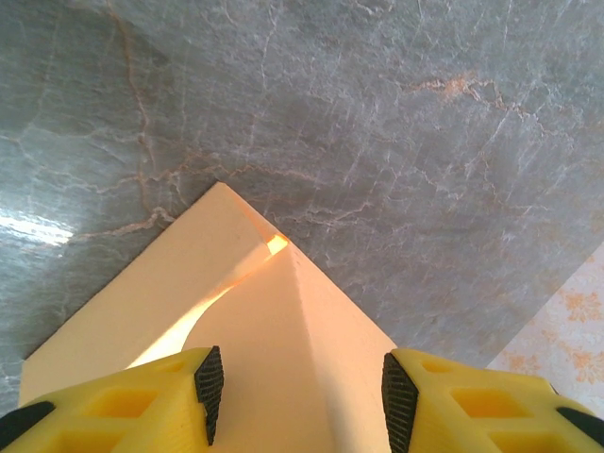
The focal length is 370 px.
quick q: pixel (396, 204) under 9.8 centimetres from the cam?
No
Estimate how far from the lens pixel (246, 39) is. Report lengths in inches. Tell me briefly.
Along the camera's viewing axis, pixel (246, 39) is 4.6 inches out.
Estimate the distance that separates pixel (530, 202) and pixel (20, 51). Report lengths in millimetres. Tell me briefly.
The straight-line distance between pixel (530, 202) and pixel (20, 51) is 357 millimetres.
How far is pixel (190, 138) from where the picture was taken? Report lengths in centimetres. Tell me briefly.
The distance from the camera to pixel (190, 138) is 12.5 centimetres.
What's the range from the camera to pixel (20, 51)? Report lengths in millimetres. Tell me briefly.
The camera is separated from pixel (20, 51) by 89 millimetres.
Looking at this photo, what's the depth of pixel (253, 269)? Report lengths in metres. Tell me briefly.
The distance between the lens and pixel (253, 269) is 0.127 metres.
